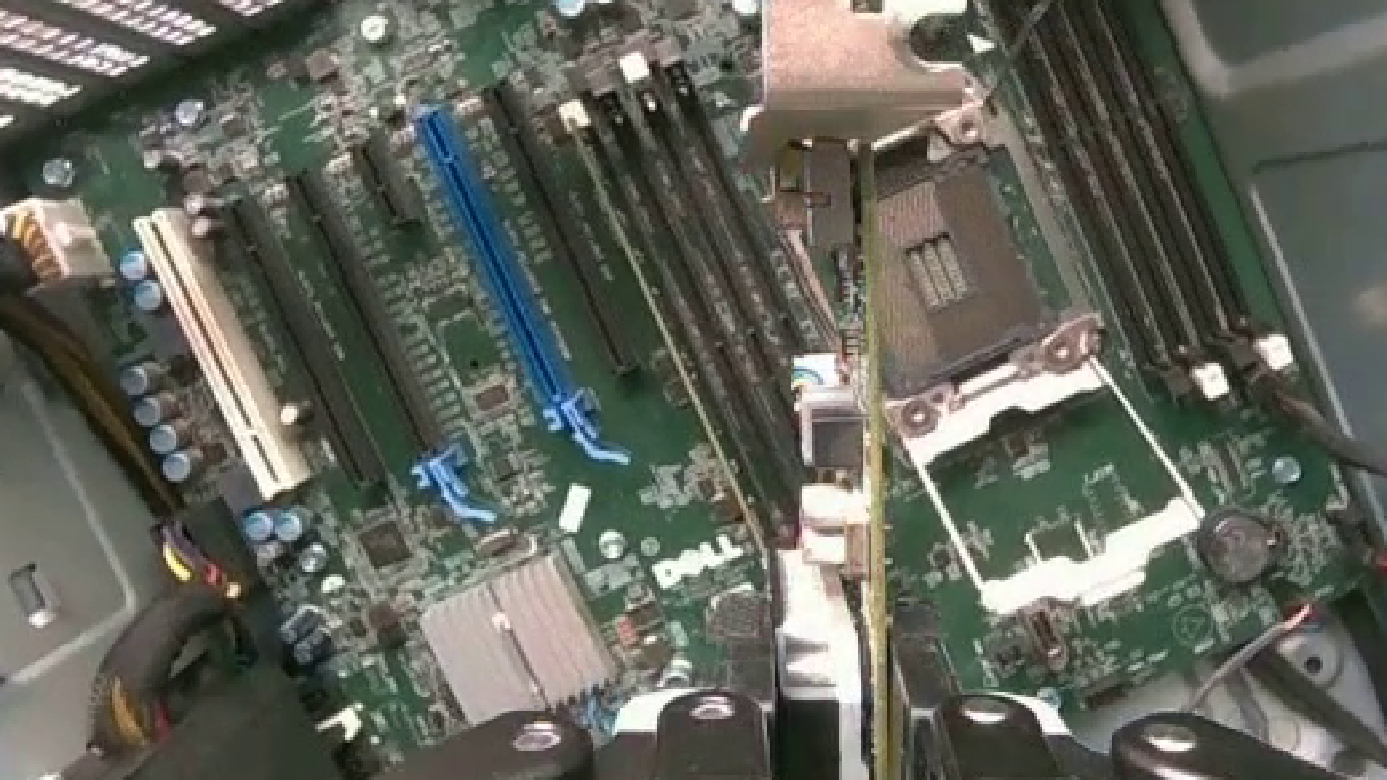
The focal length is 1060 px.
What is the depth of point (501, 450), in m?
0.309
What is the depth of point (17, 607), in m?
0.244
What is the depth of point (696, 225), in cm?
30.6
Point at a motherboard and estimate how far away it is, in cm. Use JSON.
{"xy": [463, 303], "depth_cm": 30.6}
